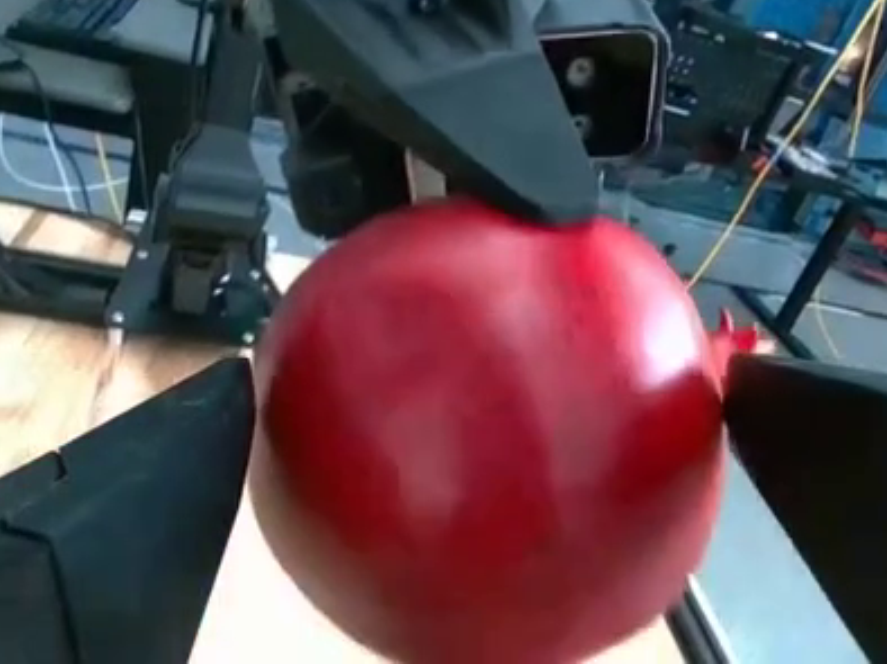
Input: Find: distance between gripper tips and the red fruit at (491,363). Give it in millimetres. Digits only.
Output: 9
